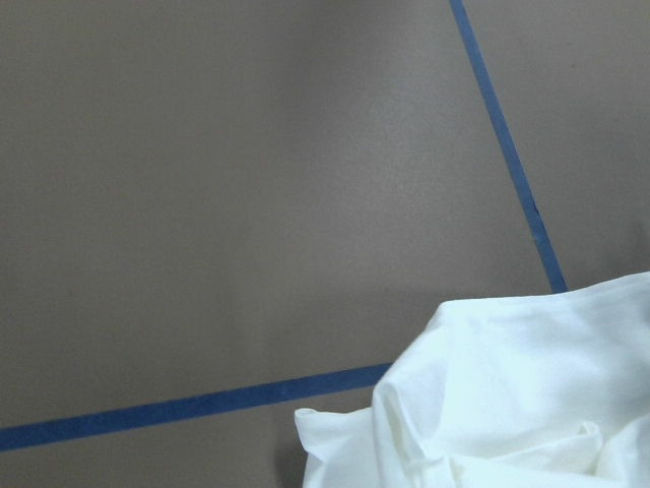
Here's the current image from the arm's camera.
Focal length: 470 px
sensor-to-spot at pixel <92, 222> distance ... 25.2 centimetres
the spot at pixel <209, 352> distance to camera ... 23.5 centimetres
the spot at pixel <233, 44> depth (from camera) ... 30.5 centimetres
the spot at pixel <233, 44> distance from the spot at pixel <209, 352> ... 19.6 centimetres
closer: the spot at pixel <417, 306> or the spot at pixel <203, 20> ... the spot at pixel <417, 306>
